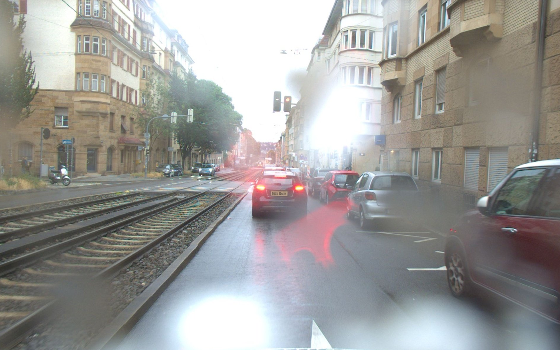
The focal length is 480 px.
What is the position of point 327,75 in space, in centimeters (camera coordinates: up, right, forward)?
(1173, 592, 5876)

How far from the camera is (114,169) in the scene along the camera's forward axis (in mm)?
49999

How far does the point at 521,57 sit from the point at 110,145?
41910 millimetres

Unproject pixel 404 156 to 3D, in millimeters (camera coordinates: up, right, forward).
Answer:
(906, 6497, 24778)

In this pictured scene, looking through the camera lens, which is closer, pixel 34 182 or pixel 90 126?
pixel 34 182

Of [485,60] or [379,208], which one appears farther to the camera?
[485,60]

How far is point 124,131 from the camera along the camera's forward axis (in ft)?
170

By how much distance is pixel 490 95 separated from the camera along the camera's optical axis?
1571cm

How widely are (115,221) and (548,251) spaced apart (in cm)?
1123

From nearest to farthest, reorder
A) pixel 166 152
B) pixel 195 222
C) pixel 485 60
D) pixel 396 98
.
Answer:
pixel 195 222 → pixel 485 60 → pixel 396 98 → pixel 166 152

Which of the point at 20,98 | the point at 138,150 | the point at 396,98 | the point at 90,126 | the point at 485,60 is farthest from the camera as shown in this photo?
the point at 138,150

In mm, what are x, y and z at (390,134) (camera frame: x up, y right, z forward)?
(2263, 6493, 28020)

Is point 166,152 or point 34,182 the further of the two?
point 166,152

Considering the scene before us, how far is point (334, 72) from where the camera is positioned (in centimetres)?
5491

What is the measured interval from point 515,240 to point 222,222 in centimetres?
933

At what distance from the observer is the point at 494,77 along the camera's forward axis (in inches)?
596

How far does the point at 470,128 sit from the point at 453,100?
1.99 m

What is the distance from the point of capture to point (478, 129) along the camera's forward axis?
16.1 metres

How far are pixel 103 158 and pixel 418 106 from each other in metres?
33.1

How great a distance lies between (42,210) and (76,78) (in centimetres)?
3393

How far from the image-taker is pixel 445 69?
19.7 metres

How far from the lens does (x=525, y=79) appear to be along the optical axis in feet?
43.0

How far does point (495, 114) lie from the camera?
14.8 m
